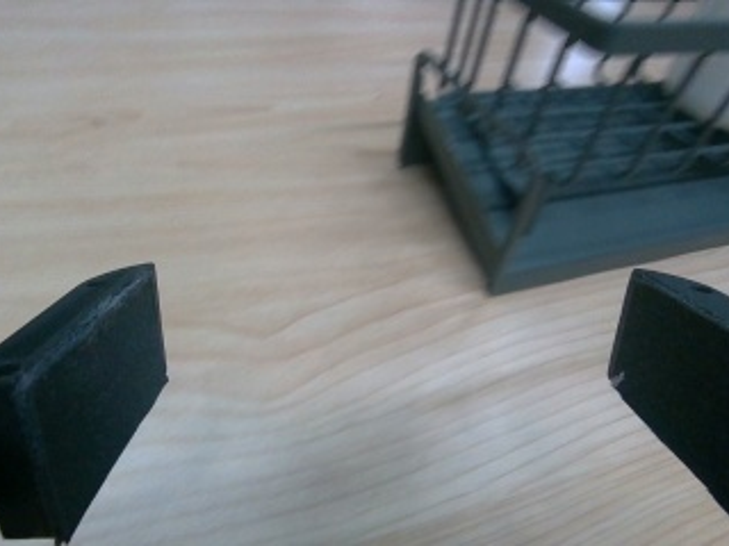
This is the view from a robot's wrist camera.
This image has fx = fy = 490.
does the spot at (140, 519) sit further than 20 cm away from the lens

Nope.

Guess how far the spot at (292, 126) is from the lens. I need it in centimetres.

27.2 cm.

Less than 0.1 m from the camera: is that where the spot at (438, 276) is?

Nope.

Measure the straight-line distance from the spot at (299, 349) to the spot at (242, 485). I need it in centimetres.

4.9 cm.

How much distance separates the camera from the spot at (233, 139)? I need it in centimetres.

25.7 cm.

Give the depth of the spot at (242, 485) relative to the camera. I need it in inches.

5.3 in.

